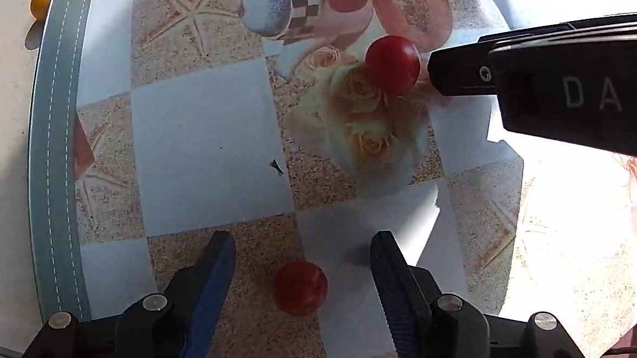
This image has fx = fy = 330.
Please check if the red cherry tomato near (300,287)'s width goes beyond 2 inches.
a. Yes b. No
b
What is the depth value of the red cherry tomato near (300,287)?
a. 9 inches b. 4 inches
b
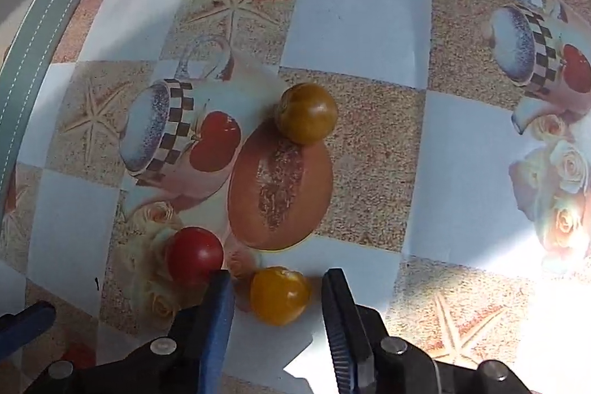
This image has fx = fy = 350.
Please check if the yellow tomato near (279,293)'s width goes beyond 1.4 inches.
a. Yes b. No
b
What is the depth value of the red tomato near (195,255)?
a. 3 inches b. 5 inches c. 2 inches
b
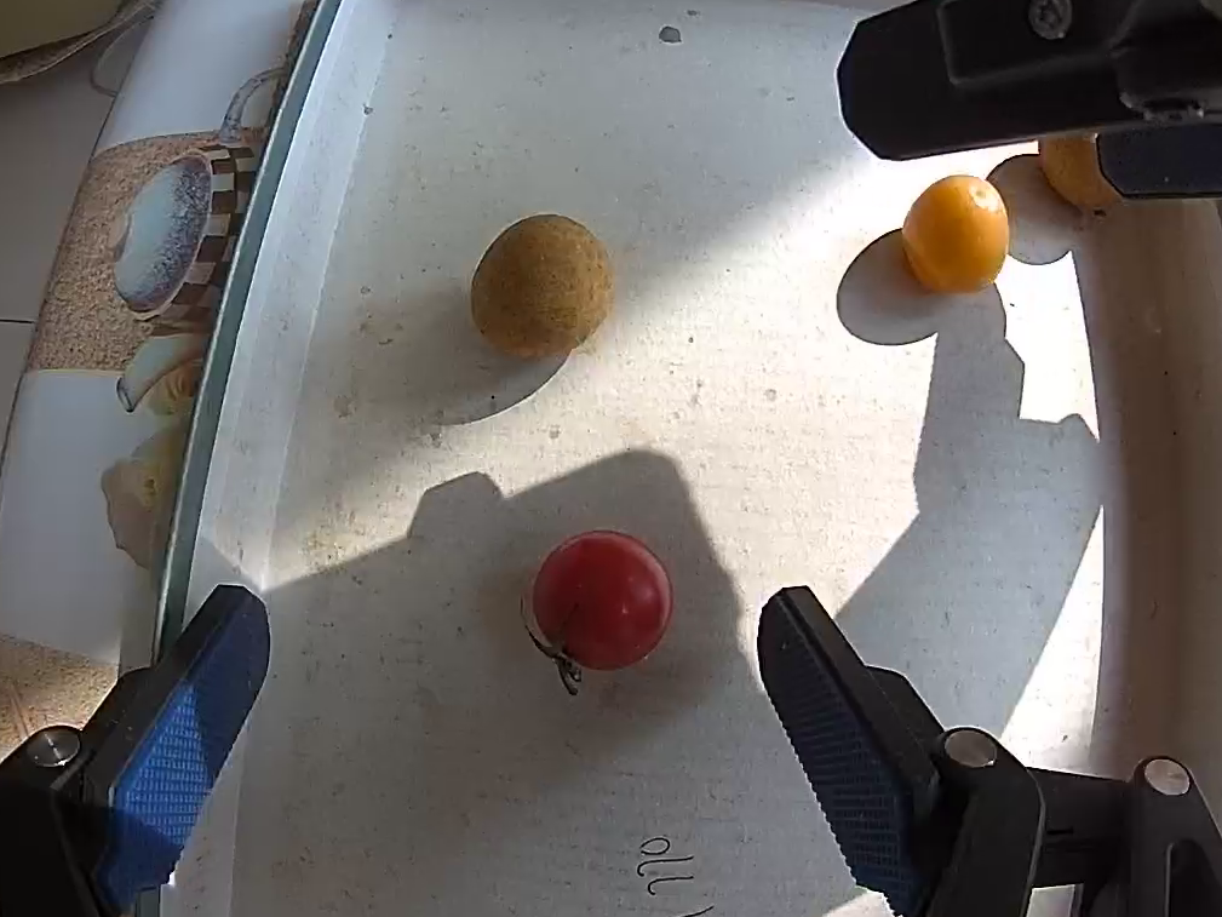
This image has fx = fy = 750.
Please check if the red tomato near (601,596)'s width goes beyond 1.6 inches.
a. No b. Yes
a
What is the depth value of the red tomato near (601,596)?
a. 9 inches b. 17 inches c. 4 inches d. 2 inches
c
